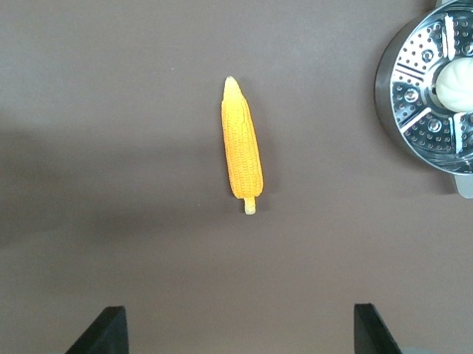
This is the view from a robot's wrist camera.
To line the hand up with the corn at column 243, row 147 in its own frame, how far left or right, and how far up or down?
Left: 2.0 cm, then up: 4.7 cm

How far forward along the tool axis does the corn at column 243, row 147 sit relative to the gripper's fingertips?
Approximately 40.2 cm

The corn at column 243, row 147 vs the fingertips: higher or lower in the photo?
Higher

